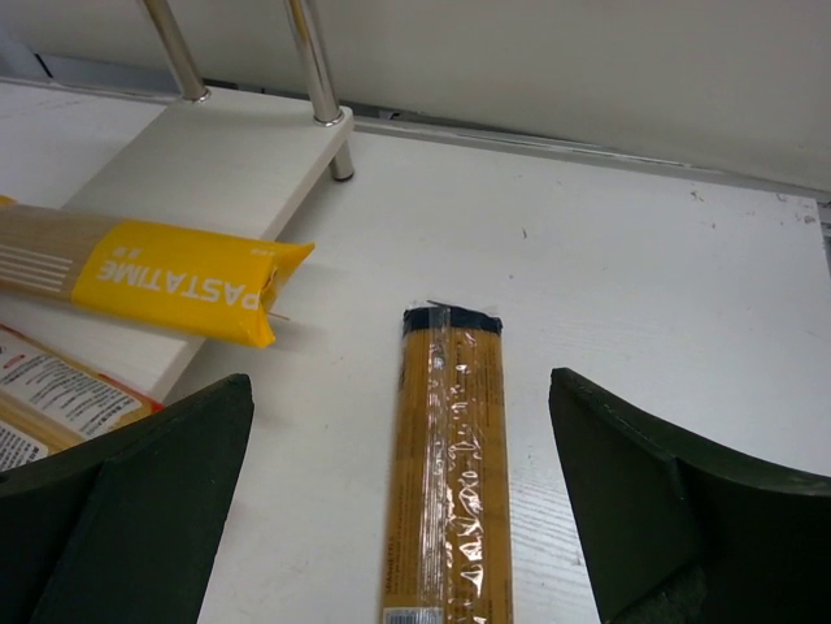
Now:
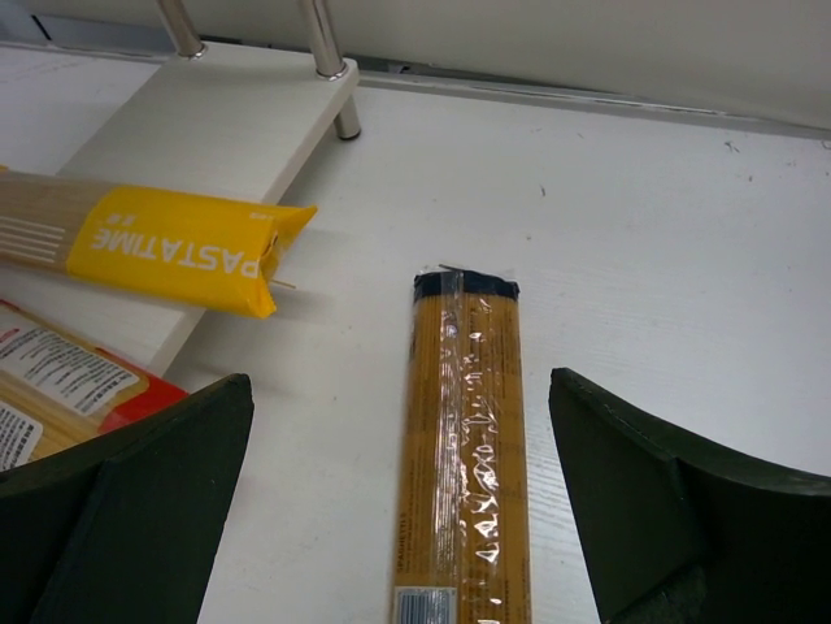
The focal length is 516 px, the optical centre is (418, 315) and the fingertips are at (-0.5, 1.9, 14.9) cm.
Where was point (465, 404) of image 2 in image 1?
[451, 432]
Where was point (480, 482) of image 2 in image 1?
[465, 506]
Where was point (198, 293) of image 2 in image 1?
[199, 323]
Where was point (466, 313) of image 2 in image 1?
[453, 347]
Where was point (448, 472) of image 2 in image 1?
[435, 497]
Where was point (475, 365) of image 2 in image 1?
[461, 396]
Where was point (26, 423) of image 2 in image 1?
[31, 445]
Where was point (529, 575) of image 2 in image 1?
[511, 595]
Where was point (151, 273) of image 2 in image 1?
[155, 304]
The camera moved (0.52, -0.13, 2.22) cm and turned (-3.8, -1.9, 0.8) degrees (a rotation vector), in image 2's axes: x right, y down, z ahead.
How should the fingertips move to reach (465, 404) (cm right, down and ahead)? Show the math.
Same point in image 1: (451, 432)
Lens distortion: small
Without the rotation = (451, 432) rotated by (3.8, 1.9, -0.8) degrees = (469, 396)
Shift in y = 396 - 404 = -8 px, too small to triangulate
Depth by eye ≈ 32.6 cm
Right of the camera = (x - centre x) × depth / focal length = (465 - 418) × 32.6 / 516 = 3.0 cm
Down from the camera = (y - centre y) × depth / focal length = (404 - 315) × 32.6 / 516 = 5.6 cm
Offset = (right, down, depth) - fingertips = (3.0, 5.6, 32.6) - (-0.5, 1.9, 14.9) = (3.5, 3.7, 17.7) cm
If I closed now, would that point be between the fingertips? no
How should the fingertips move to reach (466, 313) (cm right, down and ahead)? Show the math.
Same point in image 1: (453, 347)
Lens distortion: small
Without the rotation = (453, 347) rotated by (3.8, 1.9, -0.8) degrees = (470, 312)
Shift in x = 470 - 466 = 4 px, too small to triangulate
Depth by eye ≈ 35.4 cm
Right of the camera = (x - centre x) × depth / focal length = (466 - 418) × 35.4 / 516 = 3.3 cm
Down from the camera = (y - centre y) × depth / focal length = (313 - 315) × 35.4 / 516 = -0.1 cm
Offset = (right, down, depth) - fingertips = (3.3, -0.1, 35.4) - (-0.5, 1.9, 14.9) = (3.8, -2.0, 20.5) cm
If I closed now, would that point be between the fingertips? no
